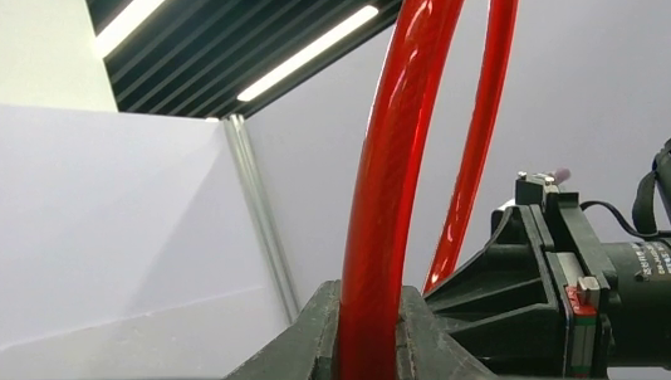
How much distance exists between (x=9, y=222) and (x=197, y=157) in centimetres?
35.7

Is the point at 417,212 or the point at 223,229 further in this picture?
the point at 223,229

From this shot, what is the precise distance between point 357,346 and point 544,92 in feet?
2.48

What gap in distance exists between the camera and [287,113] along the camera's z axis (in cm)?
108.8

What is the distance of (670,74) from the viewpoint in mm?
684

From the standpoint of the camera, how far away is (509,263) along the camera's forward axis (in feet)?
0.79

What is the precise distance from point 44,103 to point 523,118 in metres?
0.89

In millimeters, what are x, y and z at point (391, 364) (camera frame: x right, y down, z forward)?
(12, 36, 110)

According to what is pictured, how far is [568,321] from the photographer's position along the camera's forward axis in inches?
7.41

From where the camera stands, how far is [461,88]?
859 mm

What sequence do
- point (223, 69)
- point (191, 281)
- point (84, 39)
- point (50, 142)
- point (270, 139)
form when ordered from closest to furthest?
point (50, 142)
point (191, 281)
point (270, 139)
point (84, 39)
point (223, 69)

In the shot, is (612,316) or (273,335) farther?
(273,335)

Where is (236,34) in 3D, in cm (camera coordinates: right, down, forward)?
(-48.4, -76.8, 281.1)

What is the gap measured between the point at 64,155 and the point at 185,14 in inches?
72.90

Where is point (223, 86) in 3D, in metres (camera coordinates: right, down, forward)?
(-0.618, -0.572, 3.131)

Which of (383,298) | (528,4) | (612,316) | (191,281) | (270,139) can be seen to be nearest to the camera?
(383,298)

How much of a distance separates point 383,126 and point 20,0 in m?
1.25

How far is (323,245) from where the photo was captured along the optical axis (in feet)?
3.44

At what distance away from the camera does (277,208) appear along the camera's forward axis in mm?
1116

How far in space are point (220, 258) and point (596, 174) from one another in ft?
2.16

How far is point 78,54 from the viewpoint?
1189 millimetres

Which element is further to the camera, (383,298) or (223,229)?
(223,229)

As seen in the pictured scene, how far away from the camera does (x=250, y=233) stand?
3.585ft
